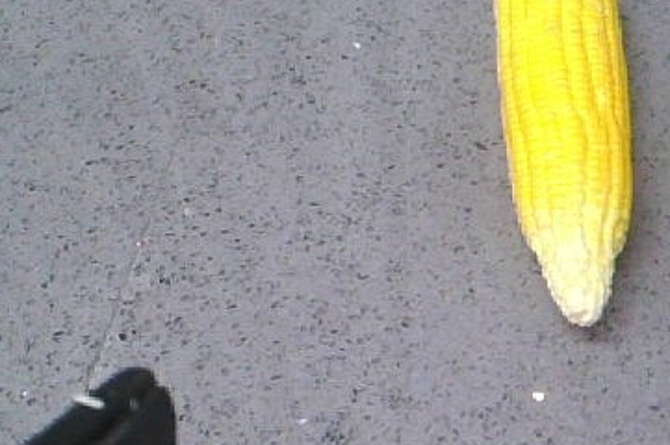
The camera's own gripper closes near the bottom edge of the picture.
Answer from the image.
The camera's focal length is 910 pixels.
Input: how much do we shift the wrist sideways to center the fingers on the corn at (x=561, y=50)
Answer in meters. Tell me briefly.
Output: Looks like 0.040 meters to the right.
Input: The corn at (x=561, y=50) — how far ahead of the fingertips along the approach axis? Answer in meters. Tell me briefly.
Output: Still 0.239 meters.
